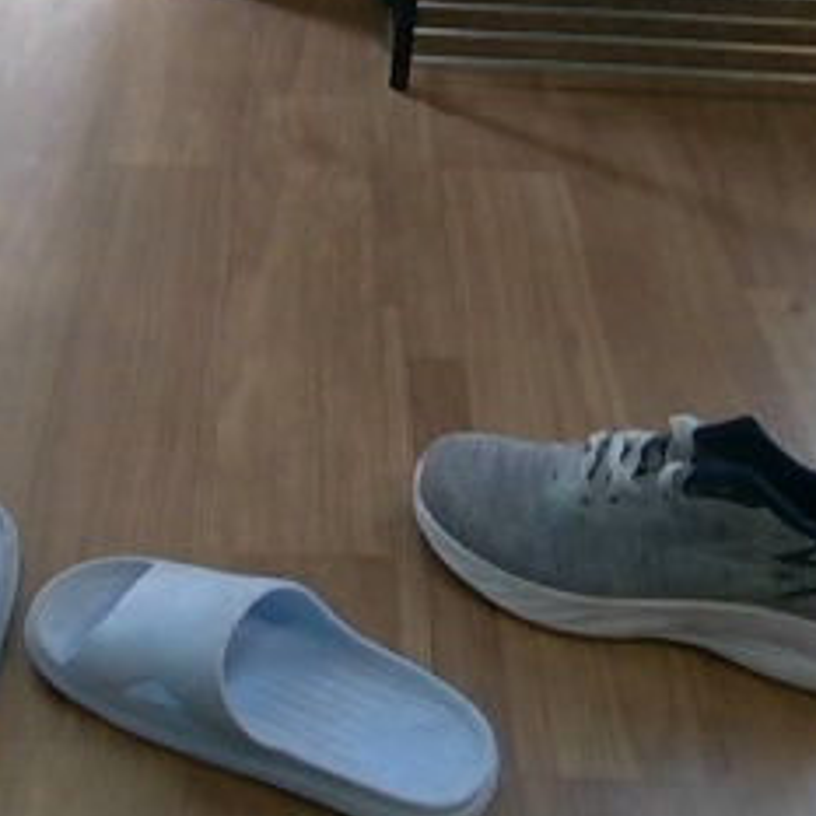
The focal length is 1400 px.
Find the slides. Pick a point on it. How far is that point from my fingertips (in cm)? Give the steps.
Where the fingertips would meet: at (369, 542), depth ~ 10.2 cm
Slides: at (257, 695), depth ~ 66.1 cm
Ahead = object depth - fingertip depth = 66.1 - 10.2 = 55.9 cm
Right of the fingertips ~ -0.4 cm
Down from the fingertips ~ 19.0 cm
Total distance = sqrt(ahead**2 + right**2 + down**2) = sqrt(55.9**2 + (-0.4)**2 + 19.0**2) = 59.0 cm
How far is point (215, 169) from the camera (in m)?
1.10
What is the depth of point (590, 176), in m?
1.10
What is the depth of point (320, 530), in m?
0.77
